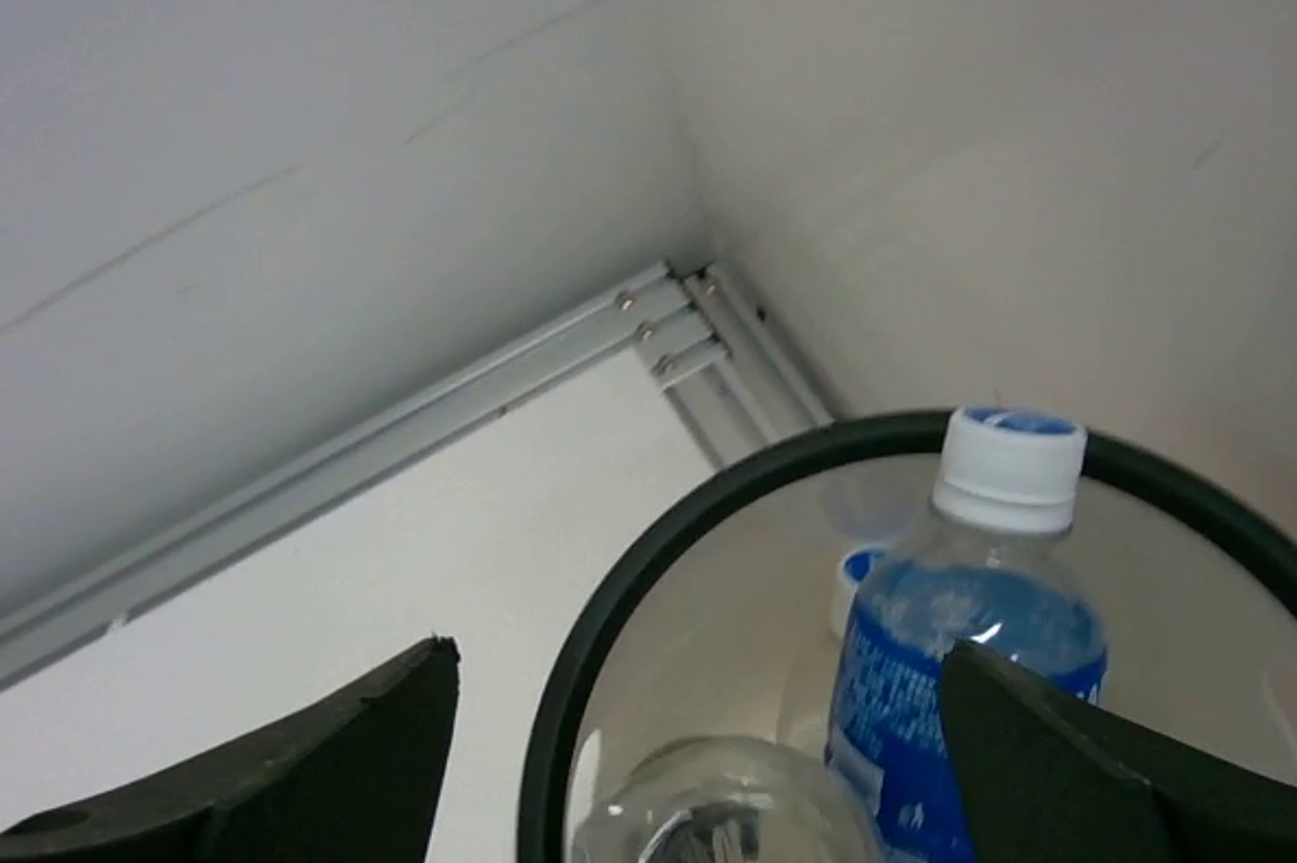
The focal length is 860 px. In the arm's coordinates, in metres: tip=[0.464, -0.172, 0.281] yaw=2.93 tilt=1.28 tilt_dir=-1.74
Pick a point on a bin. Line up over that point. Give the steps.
Bin: pixel (1243, 654)
Where the gripper would land: (790, 823)
Gap right in the image ≈ 0.123 m
Gap up in the image ≈ 0.016 m
Image right, in the arm's axes = (cos(yaw), sin(yaw)) = (cos(2.93), sin(2.93)) = (-0.978, 0.210)
Image up, in the arm's axes = (-sin(yaw), cos(yaw)) = (-0.210, -0.978)
Move = gap right * image right + gap up * image up = 0.123 * (-0.978, 0.210) + 0.016 * (-0.210, -0.978) = (-0.124, 0.010) m
Target = tip + move = (0.464, -0.172) + (-0.124, 0.010) = (0.340, -0.162) m
Length of the move = sqrt((-0.124)^2 + 0.010^2) = 0.124 m
Lined up before moving (within 0.02 m)? 0.124 >= 0.02, so no
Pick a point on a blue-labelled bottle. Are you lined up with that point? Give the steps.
Blue-labelled bottle: pixel (975, 576)
Where the gripper would land: (790, 823)
Gap right in the image ≈ 0.057 m
Gap up in the image ≈ 0.031 m
Image right, in the arm's axes = (cos(yaw), sin(yaw)) = (cos(2.93), sin(2.93)) = (-0.978, 0.210)
Image up, in the arm's axes = (-sin(yaw), cos(yaw)) = (-0.210, -0.978)
Move = gap right * image right + gap up * image up = 0.057 * (-0.978, 0.210) + 0.031 * (-0.210, -0.978) = (-0.062, -0.018) m
Target = tip + move = (0.464, -0.172) + (-0.062, -0.018) = (0.402, -0.190) m
Length of the move = sqrt((-0.062)^2 + (-0.018)^2) = 0.065 m
Lined up (within 0.02 m)? 0.065 >= 0.02, so no
